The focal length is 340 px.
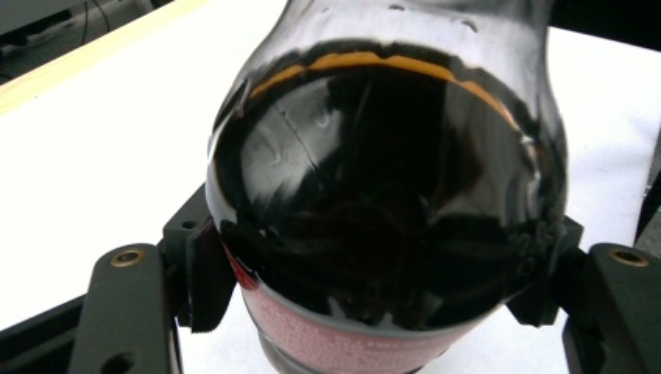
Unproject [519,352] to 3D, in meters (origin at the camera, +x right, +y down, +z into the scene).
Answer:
(0.104, 0.091, 0.184)

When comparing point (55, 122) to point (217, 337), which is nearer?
point (217, 337)

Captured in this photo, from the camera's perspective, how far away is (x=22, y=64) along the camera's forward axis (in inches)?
56.07

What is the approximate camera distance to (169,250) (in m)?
0.073

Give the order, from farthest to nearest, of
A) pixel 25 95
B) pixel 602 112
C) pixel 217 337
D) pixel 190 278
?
pixel 25 95 → pixel 602 112 → pixel 217 337 → pixel 190 278

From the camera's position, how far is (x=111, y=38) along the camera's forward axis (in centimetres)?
40.4

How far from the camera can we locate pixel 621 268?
0.207ft

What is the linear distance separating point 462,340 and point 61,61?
481 millimetres

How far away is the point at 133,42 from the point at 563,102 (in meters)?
0.456

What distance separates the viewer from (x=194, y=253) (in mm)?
72

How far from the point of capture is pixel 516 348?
0.185 m

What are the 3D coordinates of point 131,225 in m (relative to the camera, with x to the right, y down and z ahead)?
(-0.143, 0.027, 0.241)

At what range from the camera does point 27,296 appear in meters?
0.211

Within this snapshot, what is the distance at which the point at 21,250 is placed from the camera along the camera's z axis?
0.759 feet

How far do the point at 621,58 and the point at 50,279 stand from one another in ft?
1.692

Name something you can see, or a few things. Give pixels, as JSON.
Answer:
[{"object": "cola bottle", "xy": [390, 194]}]

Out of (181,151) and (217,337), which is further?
(181,151)

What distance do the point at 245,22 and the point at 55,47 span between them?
1543 mm
